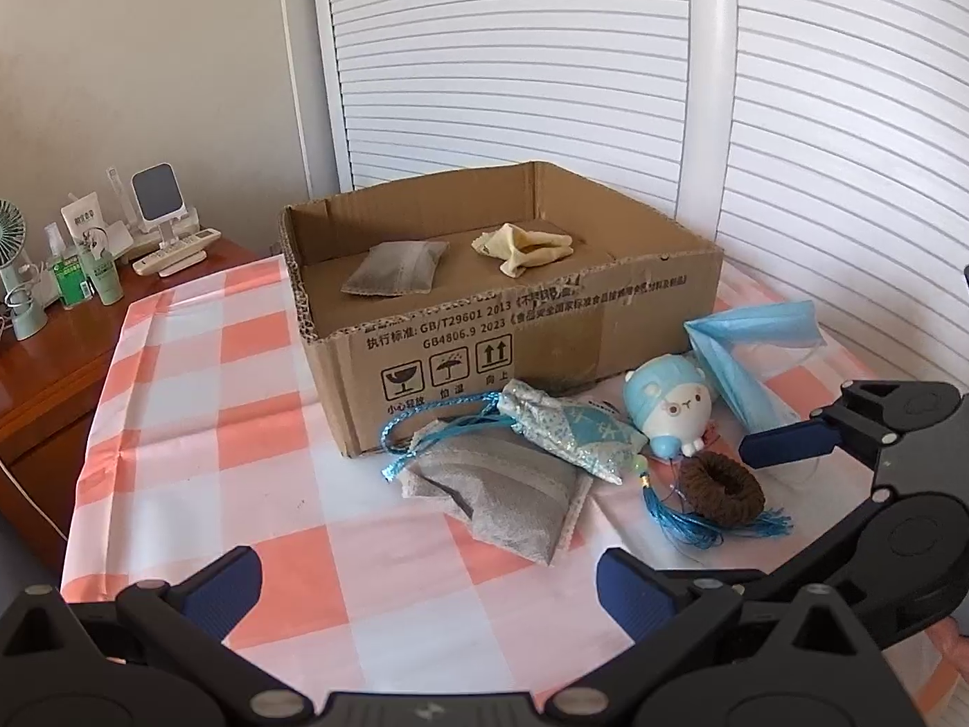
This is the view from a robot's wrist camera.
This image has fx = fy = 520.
Give me the direct distance from the small fan seen at [2, 247] to the yellow cloth seen at [517, 247].
a: 1.376 meters
b: 0.688 meters
c: 0.344 meters
=> b
Quick check: width of the grey pouch seen at [517, 497]?
a: 0.054 meters
b: 0.077 meters
=> b
How far is the grey pouch seen at [517, 497] away from the cardboard box seen at [582, 319]?
a: 0.107 meters
b: 0.177 meters
=> a
